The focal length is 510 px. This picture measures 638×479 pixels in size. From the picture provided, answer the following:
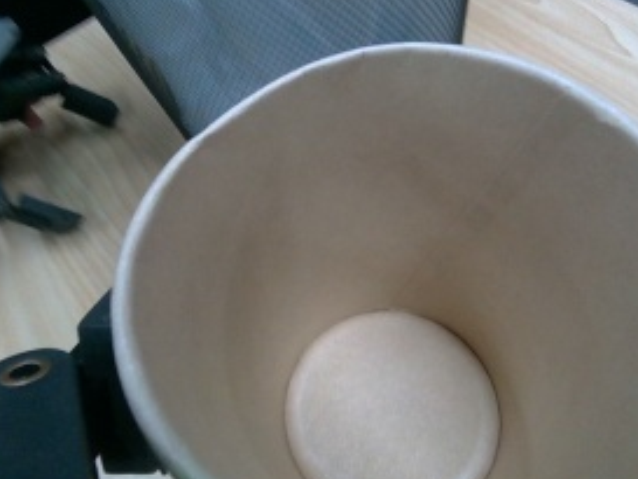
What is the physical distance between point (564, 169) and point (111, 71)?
1.439 ft

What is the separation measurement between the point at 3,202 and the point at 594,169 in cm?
34.5

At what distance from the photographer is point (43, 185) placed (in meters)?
0.387

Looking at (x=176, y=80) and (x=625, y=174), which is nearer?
(x=625, y=174)

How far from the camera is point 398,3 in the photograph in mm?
221

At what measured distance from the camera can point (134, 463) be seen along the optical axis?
7.5 cm

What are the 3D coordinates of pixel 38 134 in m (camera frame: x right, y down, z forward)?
(-0.227, -0.085, 0.417)

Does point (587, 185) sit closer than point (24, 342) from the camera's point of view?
Yes

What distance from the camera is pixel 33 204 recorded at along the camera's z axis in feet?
1.082

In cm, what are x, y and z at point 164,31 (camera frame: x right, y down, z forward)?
(-6.7, -9.1, 22.2)

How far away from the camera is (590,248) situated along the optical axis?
0.279ft

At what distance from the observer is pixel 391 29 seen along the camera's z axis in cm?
22.9

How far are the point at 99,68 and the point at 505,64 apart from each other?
44.1 centimetres

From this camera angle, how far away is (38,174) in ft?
1.294

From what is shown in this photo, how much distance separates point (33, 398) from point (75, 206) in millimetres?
340

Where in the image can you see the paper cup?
[428, 302]

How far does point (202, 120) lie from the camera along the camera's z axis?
0.276m

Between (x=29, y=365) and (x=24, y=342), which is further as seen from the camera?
(x=24, y=342)
